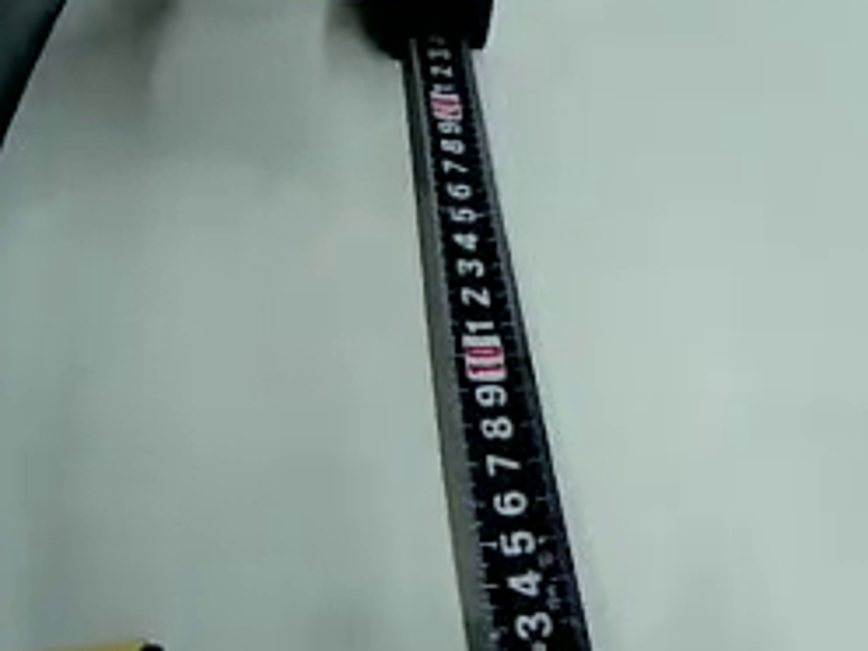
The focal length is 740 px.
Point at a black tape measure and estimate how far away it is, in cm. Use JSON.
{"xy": [523, 596], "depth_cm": 15.7}
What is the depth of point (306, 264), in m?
0.222
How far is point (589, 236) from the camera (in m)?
0.228
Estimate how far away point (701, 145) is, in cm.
25.0
